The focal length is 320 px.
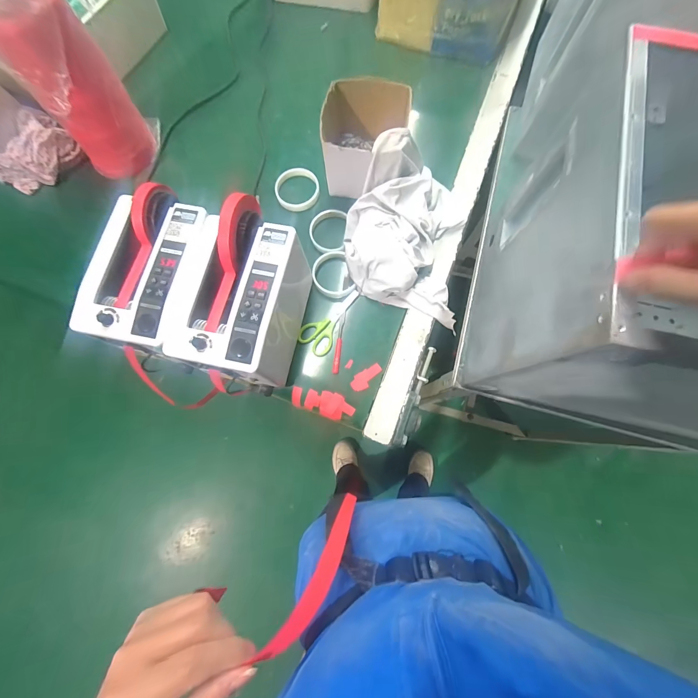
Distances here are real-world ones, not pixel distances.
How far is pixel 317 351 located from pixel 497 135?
1.792ft

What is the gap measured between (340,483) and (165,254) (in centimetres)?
93.6

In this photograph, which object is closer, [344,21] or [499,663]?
[499,663]

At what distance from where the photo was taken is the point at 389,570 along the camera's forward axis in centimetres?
34.2

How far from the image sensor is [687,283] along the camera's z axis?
0.187m

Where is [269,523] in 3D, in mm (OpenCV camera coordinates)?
(-319, 700, 1279)

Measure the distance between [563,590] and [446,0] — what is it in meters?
1.638

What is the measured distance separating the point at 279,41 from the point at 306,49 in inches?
2.72

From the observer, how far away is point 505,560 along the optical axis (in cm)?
36.0

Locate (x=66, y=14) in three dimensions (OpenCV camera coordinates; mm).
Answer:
(-409, -485, 463)

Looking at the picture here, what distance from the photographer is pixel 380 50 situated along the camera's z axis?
731 mm

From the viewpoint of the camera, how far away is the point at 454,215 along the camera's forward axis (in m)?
0.583

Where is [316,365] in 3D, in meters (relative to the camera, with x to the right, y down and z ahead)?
(-0.055, 0.028, 0.536)

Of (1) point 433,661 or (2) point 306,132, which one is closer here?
(1) point 433,661

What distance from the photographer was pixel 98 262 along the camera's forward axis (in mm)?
436

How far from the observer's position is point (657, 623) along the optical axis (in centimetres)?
103.6

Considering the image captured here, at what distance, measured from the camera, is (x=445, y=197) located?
59.5cm

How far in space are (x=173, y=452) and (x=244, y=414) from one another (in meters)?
0.329

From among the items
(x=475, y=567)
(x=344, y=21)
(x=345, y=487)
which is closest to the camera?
(x=475, y=567)

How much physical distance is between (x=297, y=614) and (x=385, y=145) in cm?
57.1

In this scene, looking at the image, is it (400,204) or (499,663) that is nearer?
(499,663)

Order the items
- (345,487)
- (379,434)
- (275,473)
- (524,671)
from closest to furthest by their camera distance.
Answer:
1. (524,671)
2. (379,434)
3. (345,487)
4. (275,473)

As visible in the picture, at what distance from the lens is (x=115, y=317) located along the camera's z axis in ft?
1.389
